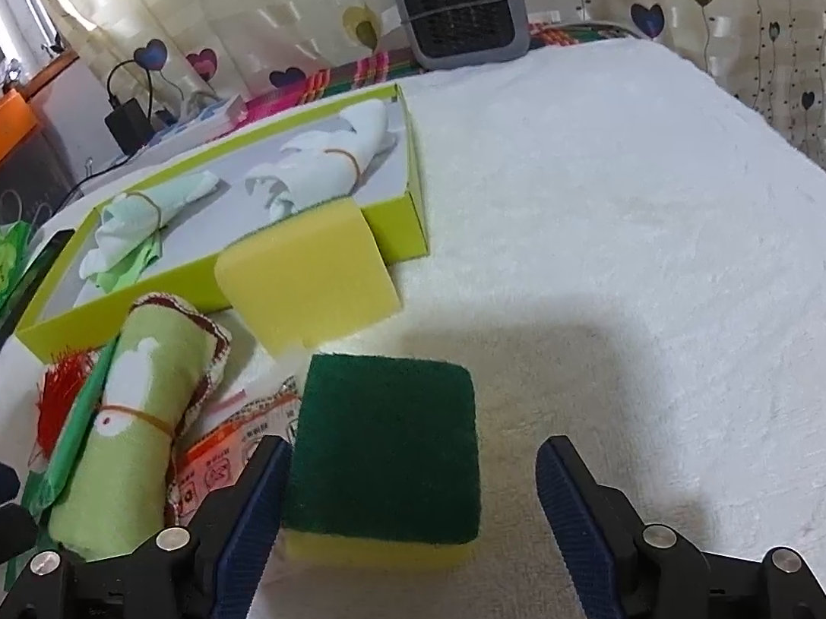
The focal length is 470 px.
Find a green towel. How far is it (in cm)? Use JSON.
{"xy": [171, 352], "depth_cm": 16.0}
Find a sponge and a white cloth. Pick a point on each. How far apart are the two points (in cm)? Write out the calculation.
Sponge: at (306, 280), depth: about 16.9 cm
White cloth: at (319, 167), depth: about 23.3 cm
Offset across the image: about 6.7 cm
Depth offset = 23.3 - 16.9 = 6.4 cm
Distance = sqrt(offset across the image^2 + depth offset^2) = sqrt(6.7^2 + 6.4^2) = 9.3 cm
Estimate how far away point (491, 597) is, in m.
0.110
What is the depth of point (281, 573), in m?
0.128
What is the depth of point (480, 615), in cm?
10.7
